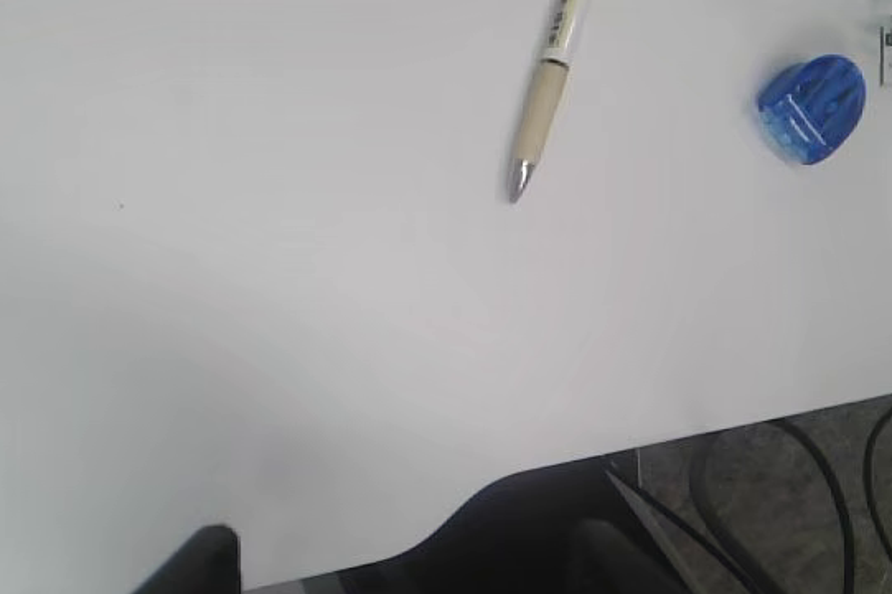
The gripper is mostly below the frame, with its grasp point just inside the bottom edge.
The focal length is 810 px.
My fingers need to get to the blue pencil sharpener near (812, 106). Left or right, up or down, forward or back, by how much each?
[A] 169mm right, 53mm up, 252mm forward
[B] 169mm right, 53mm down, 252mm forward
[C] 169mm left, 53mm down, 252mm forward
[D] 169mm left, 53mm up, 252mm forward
[A]

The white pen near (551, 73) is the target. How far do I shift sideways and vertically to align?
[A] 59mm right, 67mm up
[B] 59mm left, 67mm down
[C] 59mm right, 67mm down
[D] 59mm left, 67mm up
[A]

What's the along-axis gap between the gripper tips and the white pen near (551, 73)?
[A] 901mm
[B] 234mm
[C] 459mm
[B]

